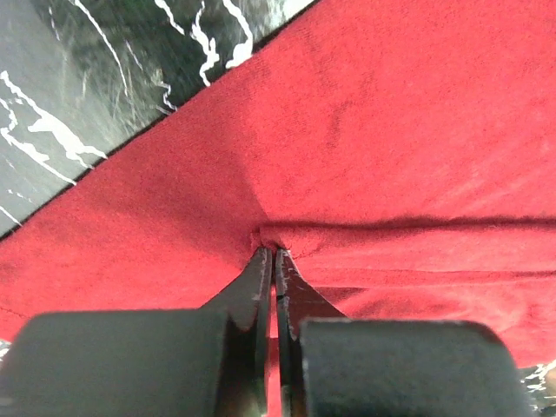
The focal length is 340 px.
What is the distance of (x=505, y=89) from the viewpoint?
4.77 inches

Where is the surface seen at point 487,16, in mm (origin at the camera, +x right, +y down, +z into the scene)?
(66, -62, 106)

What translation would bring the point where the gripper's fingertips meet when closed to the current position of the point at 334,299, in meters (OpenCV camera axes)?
(0.030, 0.025, 0.022)

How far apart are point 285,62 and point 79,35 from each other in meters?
0.06

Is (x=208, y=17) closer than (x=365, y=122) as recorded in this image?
Yes

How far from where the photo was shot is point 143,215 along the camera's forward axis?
0.13 metres

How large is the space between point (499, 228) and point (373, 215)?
2.58 inches

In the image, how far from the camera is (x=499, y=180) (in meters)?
0.15

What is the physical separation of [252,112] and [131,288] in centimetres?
10.1

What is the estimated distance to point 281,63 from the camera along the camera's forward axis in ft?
0.34

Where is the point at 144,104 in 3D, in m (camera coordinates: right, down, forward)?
(-0.043, -0.034, 0.108)

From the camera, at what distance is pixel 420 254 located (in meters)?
0.16

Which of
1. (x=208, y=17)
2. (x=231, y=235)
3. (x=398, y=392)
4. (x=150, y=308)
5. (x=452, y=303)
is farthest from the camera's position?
(x=452, y=303)

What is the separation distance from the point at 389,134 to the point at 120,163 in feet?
0.32

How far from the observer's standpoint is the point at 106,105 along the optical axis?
10.7 centimetres

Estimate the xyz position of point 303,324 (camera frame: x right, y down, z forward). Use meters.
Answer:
(0.003, 0.012, 0.036)

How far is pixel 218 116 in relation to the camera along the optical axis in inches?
4.41

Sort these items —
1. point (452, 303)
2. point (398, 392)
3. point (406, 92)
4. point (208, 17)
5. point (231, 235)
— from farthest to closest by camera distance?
point (452, 303) → point (231, 235) → point (406, 92) → point (208, 17) → point (398, 392)

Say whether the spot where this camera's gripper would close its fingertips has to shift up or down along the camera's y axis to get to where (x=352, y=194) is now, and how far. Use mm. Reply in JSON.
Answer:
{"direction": "up", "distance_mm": 26}

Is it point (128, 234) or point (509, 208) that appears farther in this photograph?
point (509, 208)

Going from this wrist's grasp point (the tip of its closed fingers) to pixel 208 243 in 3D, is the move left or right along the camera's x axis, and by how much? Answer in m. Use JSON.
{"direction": "left", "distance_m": 0.028}

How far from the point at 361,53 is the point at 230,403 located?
4.06 inches

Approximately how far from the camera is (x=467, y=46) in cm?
11.0

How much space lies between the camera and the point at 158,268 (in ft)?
0.49

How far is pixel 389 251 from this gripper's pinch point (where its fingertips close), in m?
0.05

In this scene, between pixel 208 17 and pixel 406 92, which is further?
pixel 406 92

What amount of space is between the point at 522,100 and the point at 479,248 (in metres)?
0.07
